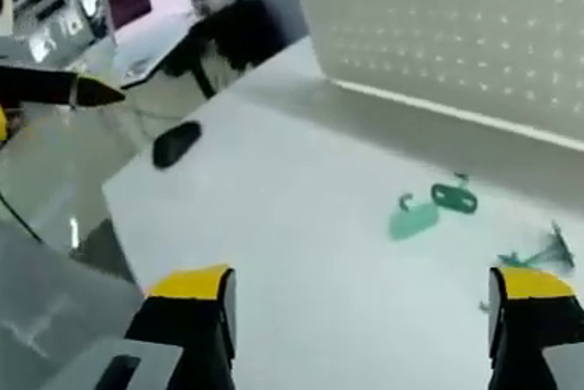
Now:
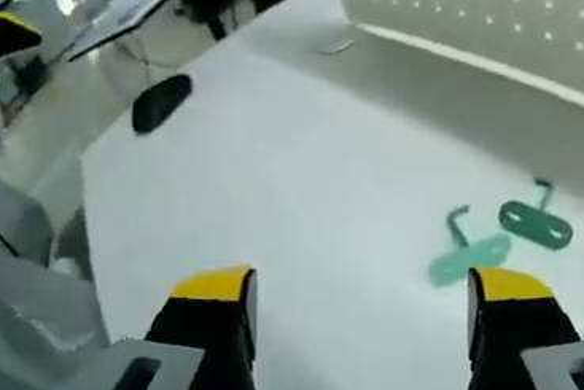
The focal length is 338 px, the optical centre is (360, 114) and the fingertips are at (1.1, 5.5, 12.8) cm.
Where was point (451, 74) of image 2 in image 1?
[408, 115]
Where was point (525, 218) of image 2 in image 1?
[447, 194]
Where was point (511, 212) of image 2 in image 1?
[438, 191]
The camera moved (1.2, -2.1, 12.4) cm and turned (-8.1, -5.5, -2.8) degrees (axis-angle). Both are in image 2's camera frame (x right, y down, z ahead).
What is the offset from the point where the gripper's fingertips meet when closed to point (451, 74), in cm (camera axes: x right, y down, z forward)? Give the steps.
Same point in image 1: (408, 115)
Lens distortion: too large to triangulate
Estimated depth ≈ 28.7 cm
Right of the camera ≈ 7.9 cm
Down from the camera ≈ -3.5 cm
From the fingertips = (right, down, depth) − fingertips = (7.9, -3.5, 28.7) − (1.1, 5.5, 12.8) = (6.8, -9.0, 15.9) cm
If I closed now, would that point be between the fingertips? no
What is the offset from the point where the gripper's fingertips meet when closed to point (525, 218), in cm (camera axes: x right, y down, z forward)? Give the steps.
Same point in image 1: (447, 194)
Lens distortion: too large to triangulate
Estimated depth ≈ 16.3 cm
Right of the camera ≈ 9.0 cm
Down from the camera ≈ 5.7 cm
From the fingertips = (right, down, depth) − fingertips = (9.0, 5.7, 16.3) − (1.1, 5.5, 12.8) = (7.9, 0.2, 3.5) cm
If I closed now, would that point be between the fingertips? no
